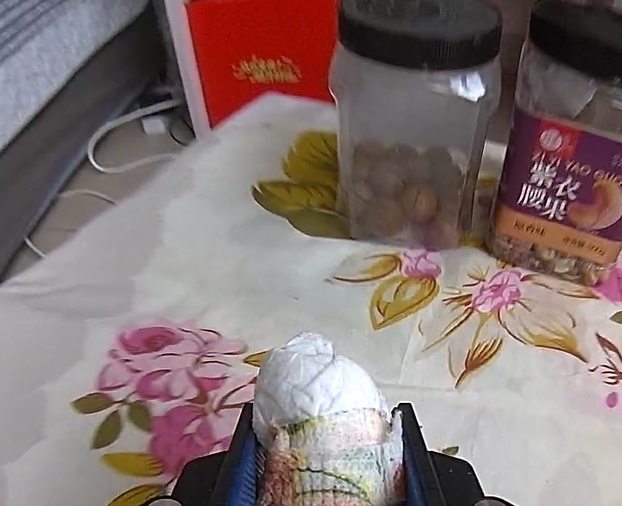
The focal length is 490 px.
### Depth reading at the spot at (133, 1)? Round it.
91 cm

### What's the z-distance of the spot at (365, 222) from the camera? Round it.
33 cm

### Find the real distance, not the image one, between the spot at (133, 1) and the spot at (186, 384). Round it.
94 cm

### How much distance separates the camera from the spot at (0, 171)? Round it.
66 cm

